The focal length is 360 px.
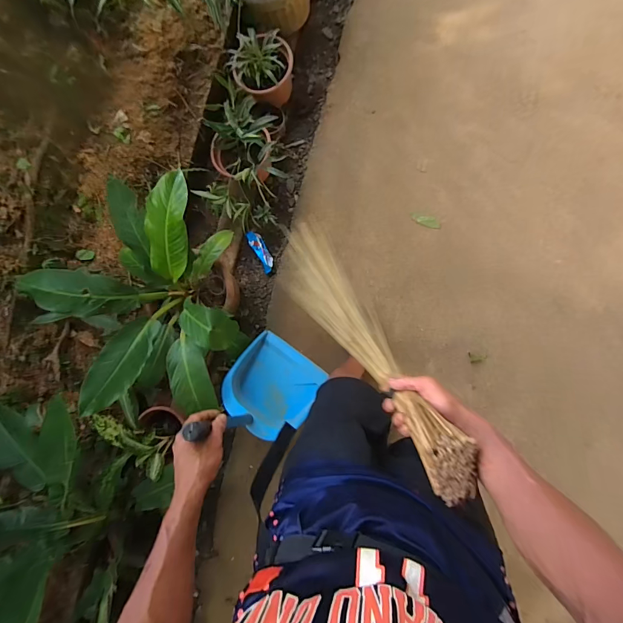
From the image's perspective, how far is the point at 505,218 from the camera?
4.053 ft

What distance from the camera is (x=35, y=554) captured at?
96.5 cm

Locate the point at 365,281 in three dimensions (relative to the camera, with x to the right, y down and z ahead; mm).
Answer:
(196, -109, 1308)

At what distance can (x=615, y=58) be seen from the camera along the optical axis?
117.4 centimetres

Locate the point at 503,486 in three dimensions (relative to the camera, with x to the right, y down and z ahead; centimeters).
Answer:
(24.5, 22.3, 45.9)

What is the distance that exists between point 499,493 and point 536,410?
924 mm

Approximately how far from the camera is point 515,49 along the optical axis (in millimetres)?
1227

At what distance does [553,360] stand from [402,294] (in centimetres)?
54.6

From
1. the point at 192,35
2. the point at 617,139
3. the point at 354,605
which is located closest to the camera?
the point at 354,605

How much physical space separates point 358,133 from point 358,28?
0.391 m

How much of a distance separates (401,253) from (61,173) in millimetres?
1209

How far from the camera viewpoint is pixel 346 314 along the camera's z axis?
76.9cm

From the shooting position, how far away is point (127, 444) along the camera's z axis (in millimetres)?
1098

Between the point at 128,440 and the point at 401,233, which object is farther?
the point at 401,233

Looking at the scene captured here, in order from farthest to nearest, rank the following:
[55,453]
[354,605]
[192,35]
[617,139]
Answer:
[192,35]
[617,139]
[55,453]
[354,605]

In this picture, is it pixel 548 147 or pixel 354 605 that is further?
pixel 548 147

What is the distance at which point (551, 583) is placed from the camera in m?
0.382

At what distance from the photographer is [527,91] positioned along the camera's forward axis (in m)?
1.228

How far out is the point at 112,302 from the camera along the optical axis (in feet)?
3.290

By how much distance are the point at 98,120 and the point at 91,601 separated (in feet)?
4.974

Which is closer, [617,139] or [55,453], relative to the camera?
[55,453]

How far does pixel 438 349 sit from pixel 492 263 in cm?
35.0

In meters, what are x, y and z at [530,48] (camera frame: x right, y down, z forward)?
(0.742, -0.894, 1.224)
